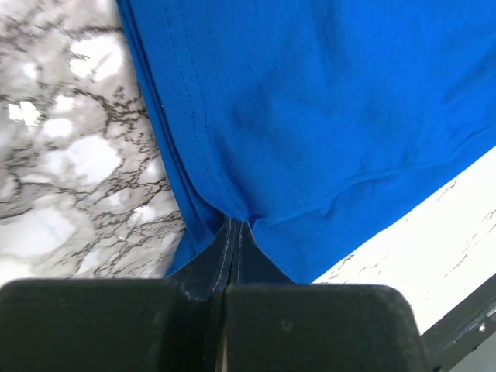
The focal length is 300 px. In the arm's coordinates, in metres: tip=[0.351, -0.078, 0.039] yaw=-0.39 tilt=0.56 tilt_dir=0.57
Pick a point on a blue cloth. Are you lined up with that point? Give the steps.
Blue cloth: pixel (308, 119)
Where the gripper would land: (229, 215)
Error right in the picture ~ 0.042 m
Error up in the picture ~ 0.048 m
Picture right, in the arm's axes = (cos(yaw), sin(yaw)) = (cos(-0.39), sin(-0.39)) = (0.925, -0.380)
Picture up, in the arm's axes = (-sin(yaw), cos(yaw)) = (0.380, 0.925)
Move = error right * picture right + error up * picture up = 0.042 * (0.925, -0.380) + 0.048 * (0.380, 0.925) = (0.057, 0.028) m
Goal = tip + move = (0.351, -0.078) + (0.057, 0.028) = (0.408, -0.050) m
Length of the move = sqrt(0.057**2 + 0.028**2) = 0.064 m
Lined up (within 0.02 m)? 0.064 >= 0.02, so no
